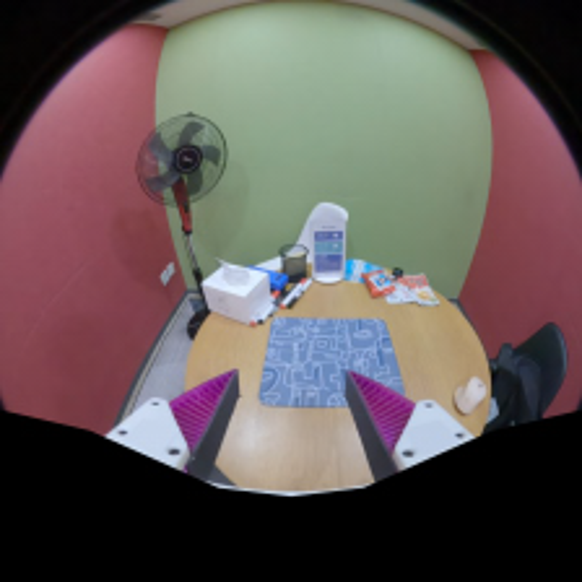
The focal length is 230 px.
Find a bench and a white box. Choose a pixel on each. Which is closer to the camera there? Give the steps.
Bench: pixel (435, 349), depth ≈ 48.5 cm
White box: pixel (237, 289), depth ≈ 54.9 cm
Depths: 48.5 < 54.9
Closer: bench
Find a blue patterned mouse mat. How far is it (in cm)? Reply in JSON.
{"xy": [320, 359], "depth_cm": 48.6}
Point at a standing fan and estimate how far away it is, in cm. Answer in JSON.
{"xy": [183, 164], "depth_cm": 77.7}
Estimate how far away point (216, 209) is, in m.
1.403
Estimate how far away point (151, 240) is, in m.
1.304
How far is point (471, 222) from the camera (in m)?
1.247
